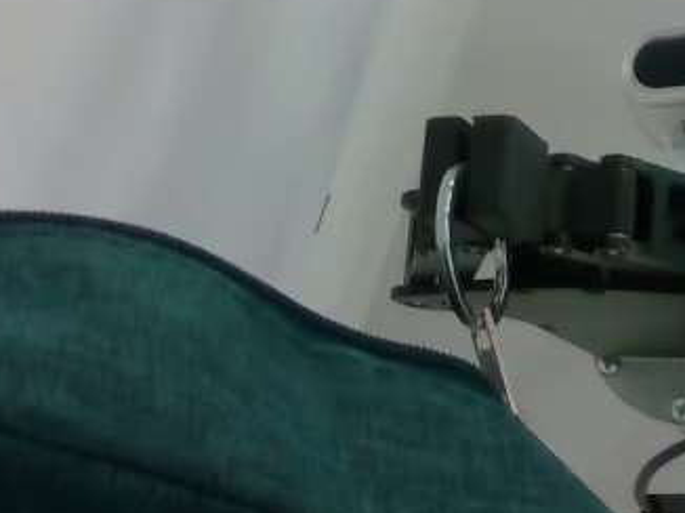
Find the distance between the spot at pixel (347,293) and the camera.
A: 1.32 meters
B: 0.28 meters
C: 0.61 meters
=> A
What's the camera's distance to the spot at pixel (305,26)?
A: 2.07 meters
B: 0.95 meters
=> B
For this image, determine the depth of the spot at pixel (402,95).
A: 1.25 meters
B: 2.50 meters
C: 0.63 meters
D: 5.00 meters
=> A
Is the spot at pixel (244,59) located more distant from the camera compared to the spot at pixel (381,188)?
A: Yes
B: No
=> B
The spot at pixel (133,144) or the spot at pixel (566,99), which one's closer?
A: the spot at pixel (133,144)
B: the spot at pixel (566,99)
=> A
